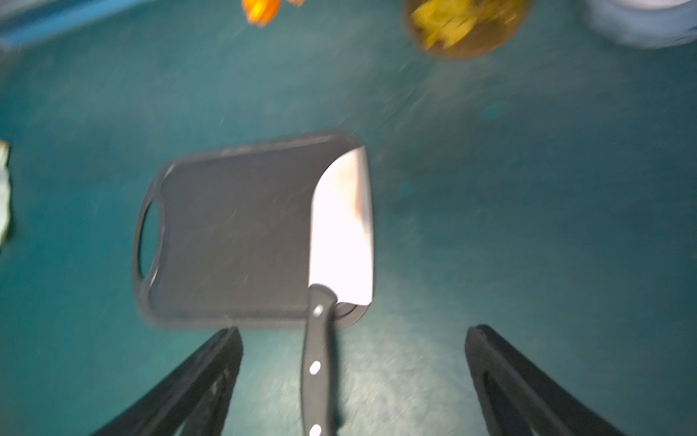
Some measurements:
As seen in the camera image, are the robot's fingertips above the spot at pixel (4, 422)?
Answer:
Yes
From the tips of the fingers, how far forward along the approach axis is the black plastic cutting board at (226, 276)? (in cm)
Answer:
~17 cm
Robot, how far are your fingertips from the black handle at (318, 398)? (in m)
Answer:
~0.18 m
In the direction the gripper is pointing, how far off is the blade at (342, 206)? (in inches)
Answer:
~7 in
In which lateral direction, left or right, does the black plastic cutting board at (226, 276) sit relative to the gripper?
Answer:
Left
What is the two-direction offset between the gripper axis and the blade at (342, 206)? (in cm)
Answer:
Left 1 cm, then down 3 cm
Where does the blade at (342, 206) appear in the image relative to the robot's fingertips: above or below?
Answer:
Above
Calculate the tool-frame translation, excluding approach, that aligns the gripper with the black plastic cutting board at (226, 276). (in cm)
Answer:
Left 15 cm, then down 10 cm
